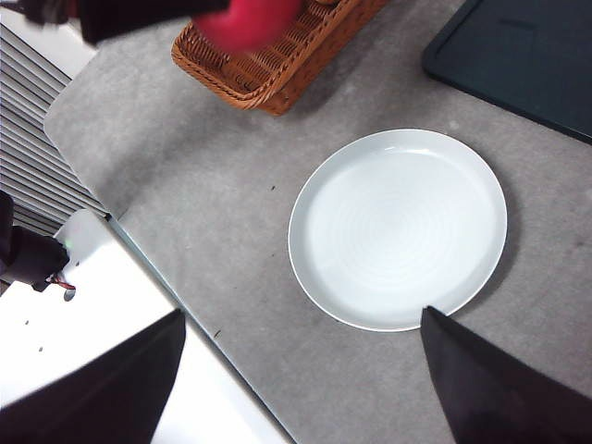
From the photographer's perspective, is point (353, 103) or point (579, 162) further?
point (353, 103)

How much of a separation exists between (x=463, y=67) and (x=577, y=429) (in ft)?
1.300

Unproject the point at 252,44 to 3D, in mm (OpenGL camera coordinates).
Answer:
(-31, 107, -254)

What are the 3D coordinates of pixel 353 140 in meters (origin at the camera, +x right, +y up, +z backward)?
(0.052, 0.083, -0.426)

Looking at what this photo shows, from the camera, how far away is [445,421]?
11.71 inches

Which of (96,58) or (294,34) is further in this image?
(96,58)

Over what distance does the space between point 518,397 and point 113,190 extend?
56.1 cm

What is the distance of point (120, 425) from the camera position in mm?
87

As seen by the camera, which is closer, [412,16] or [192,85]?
[412,16]

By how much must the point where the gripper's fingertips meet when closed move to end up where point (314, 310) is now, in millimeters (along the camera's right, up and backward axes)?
(9, -50, -246)

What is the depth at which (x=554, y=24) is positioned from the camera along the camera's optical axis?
0.381 meters

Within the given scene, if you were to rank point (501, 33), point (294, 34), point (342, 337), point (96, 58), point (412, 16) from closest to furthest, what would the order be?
1. point (342, 337)
2. point (501, 33)
3. point (412, 16)
4. point (294, 34)
5. point (96, 58)

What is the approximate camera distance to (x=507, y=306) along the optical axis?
1.016 feet

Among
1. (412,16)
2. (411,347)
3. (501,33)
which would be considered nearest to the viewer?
(411,347)

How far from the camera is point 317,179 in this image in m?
0.406

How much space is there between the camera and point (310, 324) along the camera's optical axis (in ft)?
1.202

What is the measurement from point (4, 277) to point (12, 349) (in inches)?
3.76

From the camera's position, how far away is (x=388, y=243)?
363 millimetres

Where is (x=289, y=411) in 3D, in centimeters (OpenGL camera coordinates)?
(-1.2, -15.7, -34.4)

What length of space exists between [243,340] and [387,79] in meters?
0.302

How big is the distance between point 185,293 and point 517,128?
0.352 m

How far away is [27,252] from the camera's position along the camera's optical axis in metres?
0.475

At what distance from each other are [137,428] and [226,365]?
0.305 metres

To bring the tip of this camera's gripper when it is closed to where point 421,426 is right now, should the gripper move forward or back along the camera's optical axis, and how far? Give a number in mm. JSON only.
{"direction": "forward", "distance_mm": 179}

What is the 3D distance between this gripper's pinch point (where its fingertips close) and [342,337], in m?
0.239

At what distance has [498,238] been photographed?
0.320 metres

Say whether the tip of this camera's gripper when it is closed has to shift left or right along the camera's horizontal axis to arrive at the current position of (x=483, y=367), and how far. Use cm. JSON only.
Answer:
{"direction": "right", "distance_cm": 3.6}
